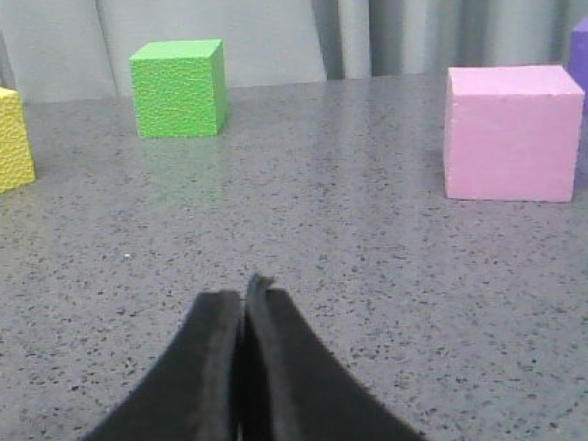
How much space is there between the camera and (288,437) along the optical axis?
7.4cm

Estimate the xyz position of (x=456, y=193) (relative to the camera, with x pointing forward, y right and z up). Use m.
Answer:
(0.385, 0.088, 0.015)

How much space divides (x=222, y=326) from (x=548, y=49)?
0.651 metres

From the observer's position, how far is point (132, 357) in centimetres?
26.4

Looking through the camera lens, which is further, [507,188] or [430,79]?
[430,79]

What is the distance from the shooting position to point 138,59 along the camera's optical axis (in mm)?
480

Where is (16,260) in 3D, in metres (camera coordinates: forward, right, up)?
(0.337, -0.139, -0.020)

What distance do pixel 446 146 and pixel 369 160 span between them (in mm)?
64

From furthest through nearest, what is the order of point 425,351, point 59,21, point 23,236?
point 59,21, point 23,236, point 425,351

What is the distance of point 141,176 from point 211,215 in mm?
84

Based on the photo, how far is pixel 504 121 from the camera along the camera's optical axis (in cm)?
36.3

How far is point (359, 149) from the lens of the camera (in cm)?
46.5

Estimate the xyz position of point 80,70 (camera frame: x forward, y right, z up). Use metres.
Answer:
(0.604, -0.193, 0.135)

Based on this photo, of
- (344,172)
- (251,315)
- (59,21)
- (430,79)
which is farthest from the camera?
(430,79)

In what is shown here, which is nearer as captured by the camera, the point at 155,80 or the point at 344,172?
the point at 344,172

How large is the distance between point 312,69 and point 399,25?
0.096 metres

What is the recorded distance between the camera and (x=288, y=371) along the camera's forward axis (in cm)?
8.9

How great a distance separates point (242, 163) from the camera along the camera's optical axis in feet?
1.474

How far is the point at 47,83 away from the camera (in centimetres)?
60.3

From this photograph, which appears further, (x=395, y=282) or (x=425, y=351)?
(x=395, y=282)

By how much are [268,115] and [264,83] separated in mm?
102

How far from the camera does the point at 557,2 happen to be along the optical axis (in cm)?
66.7

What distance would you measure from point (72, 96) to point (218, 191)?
0.911 ft
